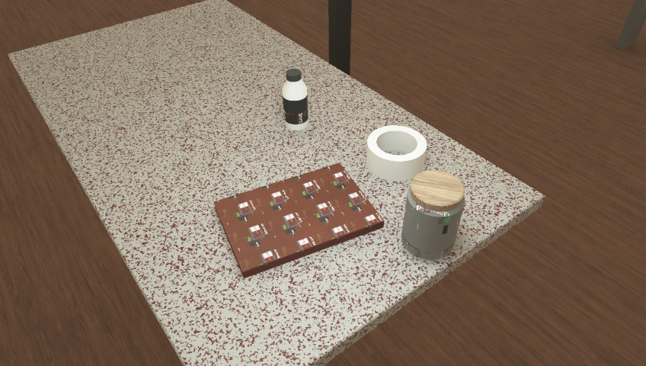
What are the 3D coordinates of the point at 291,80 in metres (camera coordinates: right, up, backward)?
(-0.062, 0.202, -0.938)

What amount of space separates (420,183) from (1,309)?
1780 millimetres

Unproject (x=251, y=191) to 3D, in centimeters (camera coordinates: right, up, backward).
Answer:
(-12.6, -1.5, -84.1)

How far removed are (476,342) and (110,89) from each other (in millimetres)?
1387

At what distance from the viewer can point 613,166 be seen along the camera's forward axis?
2.320m

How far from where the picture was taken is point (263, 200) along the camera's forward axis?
2.706ft

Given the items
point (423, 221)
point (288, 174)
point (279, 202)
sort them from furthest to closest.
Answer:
point (288, 174) → point (279, 202) → point (423, 221)

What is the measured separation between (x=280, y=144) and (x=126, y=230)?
1.104ft

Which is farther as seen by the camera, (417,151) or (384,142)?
(384,142)

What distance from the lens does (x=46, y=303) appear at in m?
1.787

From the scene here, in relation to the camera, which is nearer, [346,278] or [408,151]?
[346,278]

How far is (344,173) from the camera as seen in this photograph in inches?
34.40

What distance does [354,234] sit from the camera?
2.534 ft

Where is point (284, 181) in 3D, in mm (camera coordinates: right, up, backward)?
(-69, 2, -859)

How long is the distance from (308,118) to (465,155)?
13.00 inches

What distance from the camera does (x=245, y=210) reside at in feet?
2.644

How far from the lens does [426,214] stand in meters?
0.675

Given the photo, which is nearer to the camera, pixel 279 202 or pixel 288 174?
pixel 279 202

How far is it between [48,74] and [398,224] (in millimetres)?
976

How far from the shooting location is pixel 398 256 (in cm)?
74.8

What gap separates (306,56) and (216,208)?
0.597m

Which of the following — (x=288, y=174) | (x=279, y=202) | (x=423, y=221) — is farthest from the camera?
(x=288, y=174)

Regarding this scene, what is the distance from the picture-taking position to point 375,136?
90.5 cm
